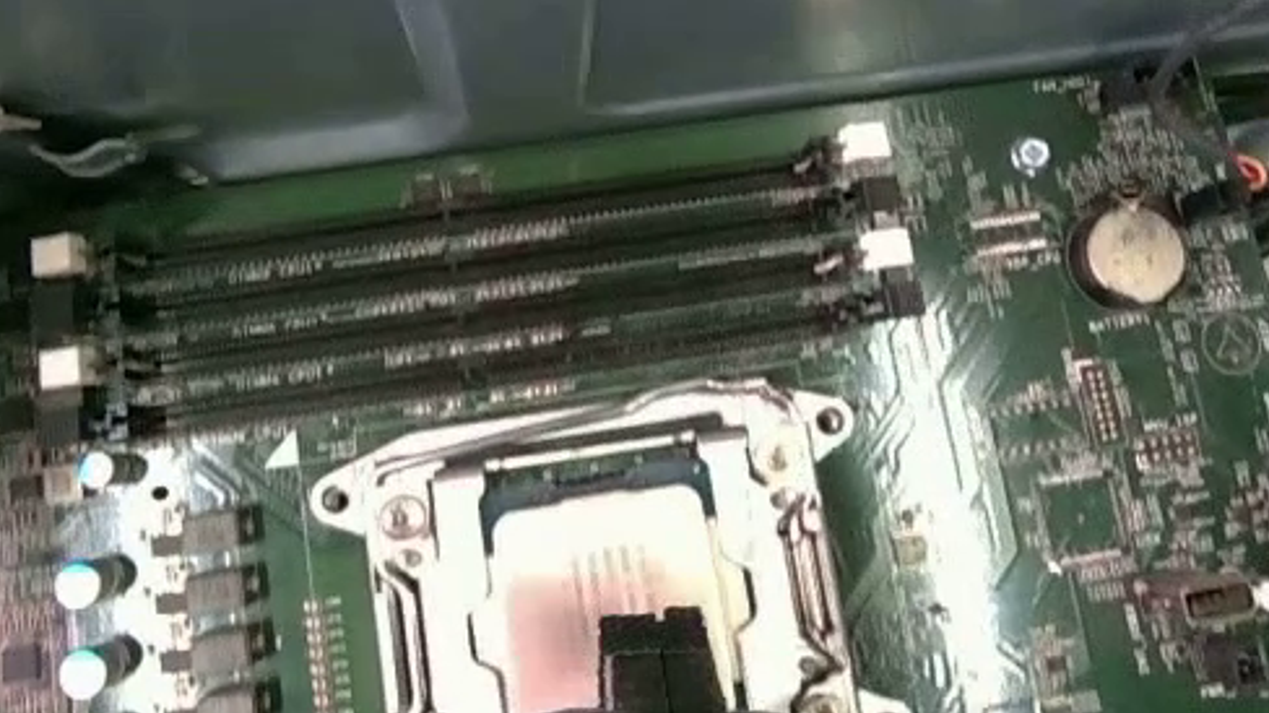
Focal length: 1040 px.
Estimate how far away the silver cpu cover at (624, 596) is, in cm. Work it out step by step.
Actual span ≈ 8.1 cm
Opposite edges: (381, 640), (827, 561)
Span in pixels = √((827 − 381)² + (640 − 561)²) = 453 px
Distance from the camera = focal length × actual span ÷ span in pixels = 1040 × 8.1 ÷ 453 = 18.6 cm
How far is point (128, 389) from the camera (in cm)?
18.6
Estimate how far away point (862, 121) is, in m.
0.21
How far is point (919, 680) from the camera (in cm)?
19.0
